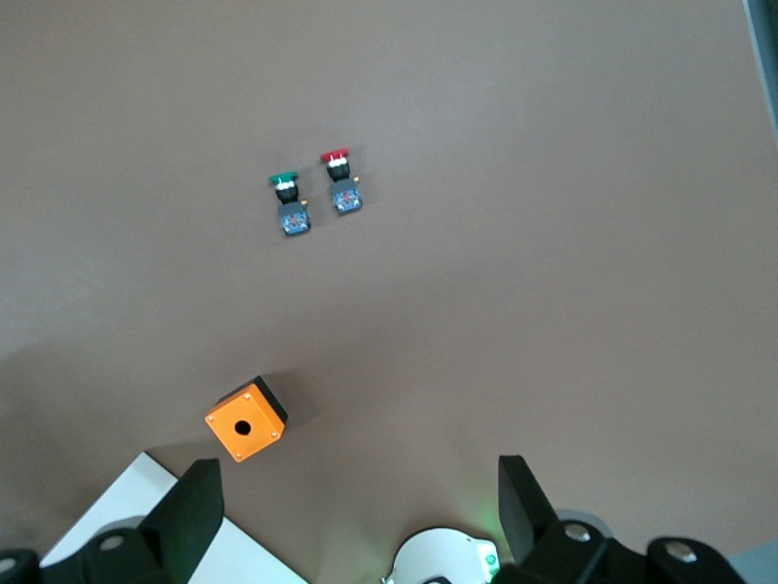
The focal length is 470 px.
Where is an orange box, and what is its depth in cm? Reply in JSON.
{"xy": [247, 419], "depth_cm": 62.5}
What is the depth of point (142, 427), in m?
0.688
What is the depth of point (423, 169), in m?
0.632
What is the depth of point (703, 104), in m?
0.627
